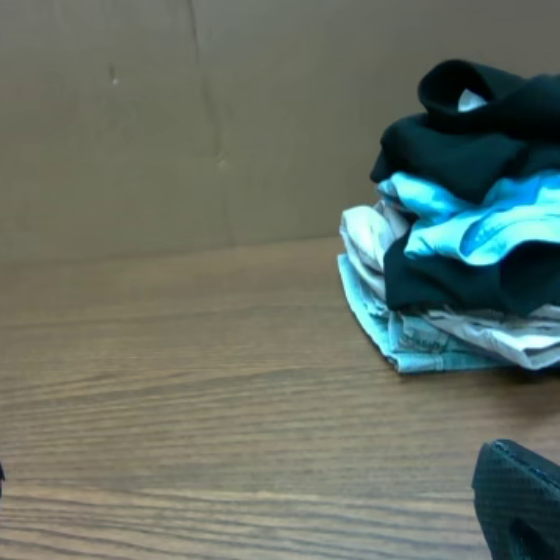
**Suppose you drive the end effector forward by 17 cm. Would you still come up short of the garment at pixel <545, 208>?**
Yes.

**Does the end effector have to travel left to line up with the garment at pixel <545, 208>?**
No.

